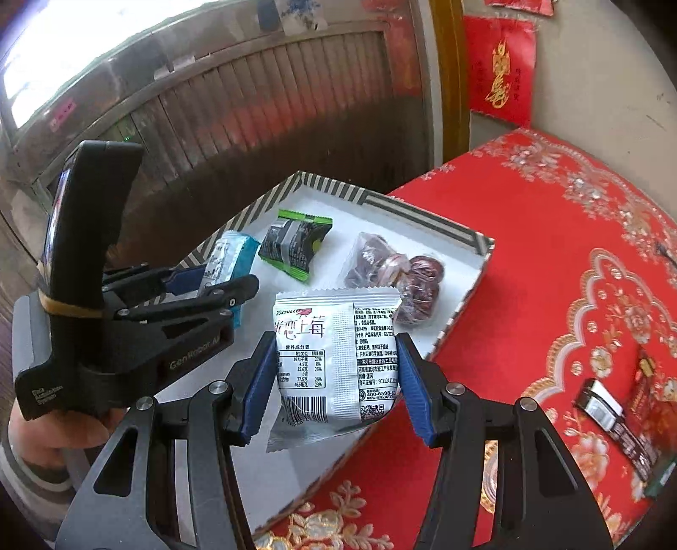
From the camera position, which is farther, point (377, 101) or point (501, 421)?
point (377, 101)

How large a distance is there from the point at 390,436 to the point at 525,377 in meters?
0.100

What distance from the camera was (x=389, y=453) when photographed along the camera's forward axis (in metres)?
0.128

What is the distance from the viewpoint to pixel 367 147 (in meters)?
0.476

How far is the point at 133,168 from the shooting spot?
0.068 m

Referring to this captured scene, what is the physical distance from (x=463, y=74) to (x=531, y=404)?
2.169ft

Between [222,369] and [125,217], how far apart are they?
28.3 centimetres

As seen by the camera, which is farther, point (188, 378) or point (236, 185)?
point (236, 185)

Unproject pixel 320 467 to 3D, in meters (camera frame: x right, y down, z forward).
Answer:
(-0.009, 0.116, 0.128)

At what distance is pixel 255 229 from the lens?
0.887ft

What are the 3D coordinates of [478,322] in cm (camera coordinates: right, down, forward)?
(10.4, 3.3, 16.8)

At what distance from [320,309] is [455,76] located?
0.619 m

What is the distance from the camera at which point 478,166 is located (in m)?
0.291

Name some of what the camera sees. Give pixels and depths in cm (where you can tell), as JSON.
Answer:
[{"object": "white pack", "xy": [338, 359], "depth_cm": 10.3}, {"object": "bright window", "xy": [63, 55]}]

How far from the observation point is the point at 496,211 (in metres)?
0.233

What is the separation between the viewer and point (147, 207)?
11.61 inches

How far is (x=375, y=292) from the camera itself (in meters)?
0.125

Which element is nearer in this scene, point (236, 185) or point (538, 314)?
point (538, 314)
